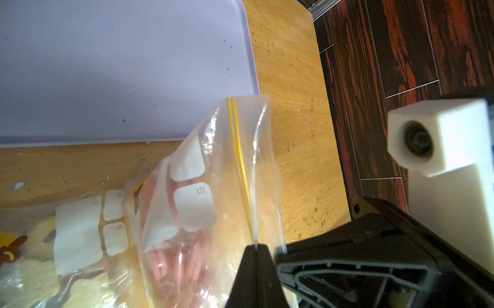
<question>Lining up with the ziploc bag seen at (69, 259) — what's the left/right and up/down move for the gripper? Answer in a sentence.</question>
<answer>Depth aside, aligning with the ziploc bag seen at (69, 259) needs a move of 14.5cm left and 4.1cm down.</answer>
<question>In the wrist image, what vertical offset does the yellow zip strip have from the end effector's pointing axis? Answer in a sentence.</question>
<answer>Measured in the wrist cam image, the yellow zip strip's vertical distance from the end effector's aim line is 4.4cm up.</answer>
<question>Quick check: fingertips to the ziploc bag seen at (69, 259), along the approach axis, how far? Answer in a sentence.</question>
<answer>The gripper's remaining advance to be level with the ziploc bag seen at (69, 259) is 2.5cm.</answer>
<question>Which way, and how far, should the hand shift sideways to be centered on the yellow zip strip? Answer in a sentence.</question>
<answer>The lateral offset of the yellow zip strip from the gripper fingertips is 0.4cm left.</answer>
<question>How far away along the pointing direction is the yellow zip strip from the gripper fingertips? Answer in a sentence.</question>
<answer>In the gripper's forward direction, the gap from the tips to the yellow zip strip measures 0.5cm.</answer>
